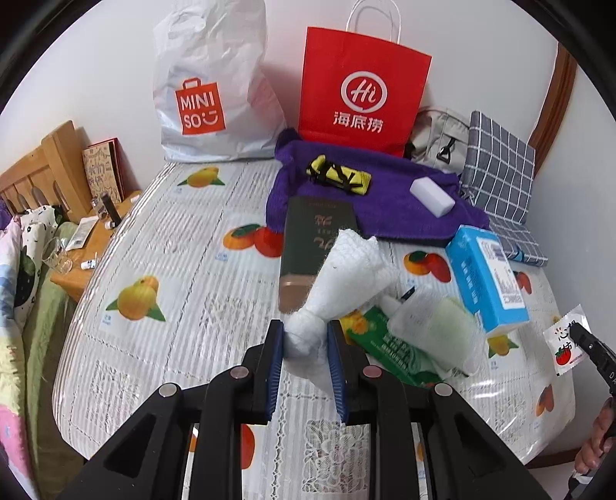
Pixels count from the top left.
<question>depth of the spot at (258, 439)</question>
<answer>The depth is 171 millimetres.</answer>
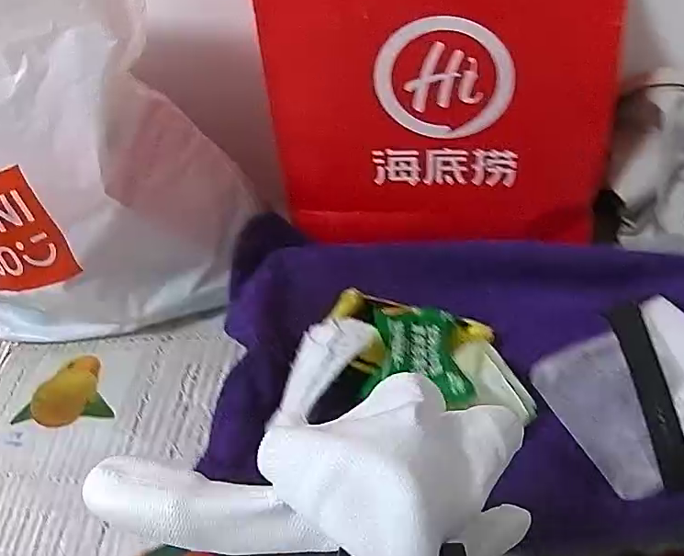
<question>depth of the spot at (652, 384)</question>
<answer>The depth is 301 millimetres.</answer>
